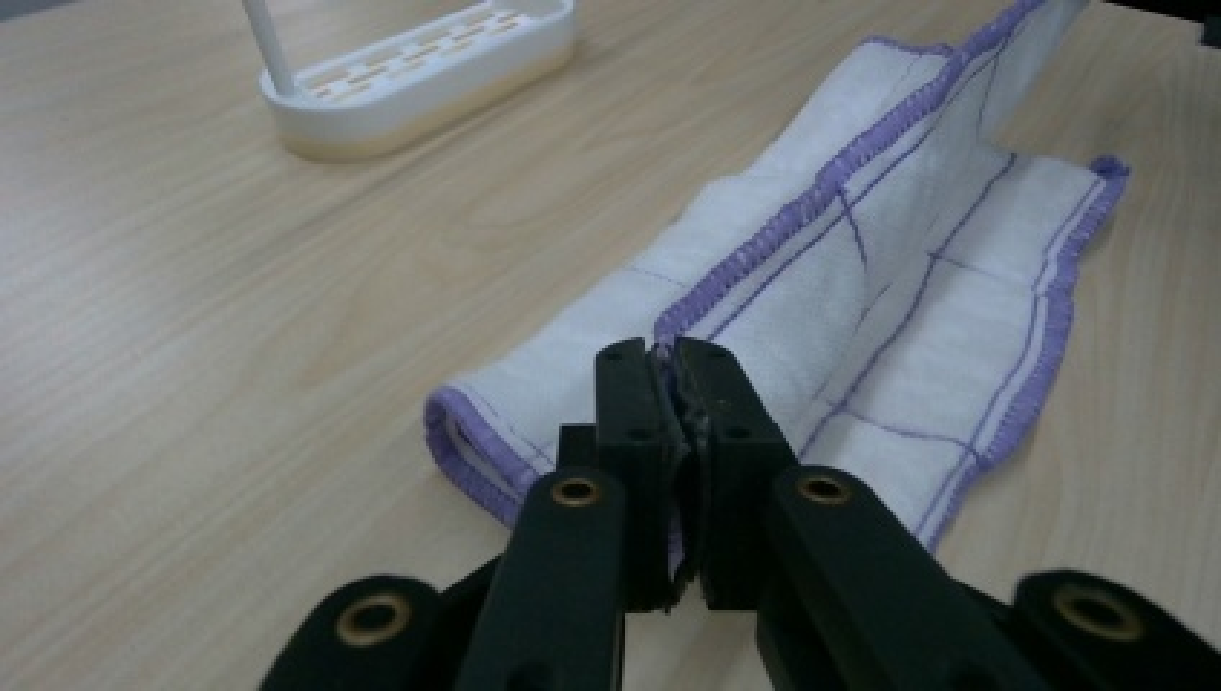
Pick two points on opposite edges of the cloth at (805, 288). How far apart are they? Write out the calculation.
True span ≈ 13.4 cm
Endpoints: (717, 180), (965, 486)
Span in the image = √((965 - 717)² + (486 - 180)²) = 394 px
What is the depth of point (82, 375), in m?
0.190
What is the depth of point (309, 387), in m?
0.190
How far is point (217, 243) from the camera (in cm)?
23.2
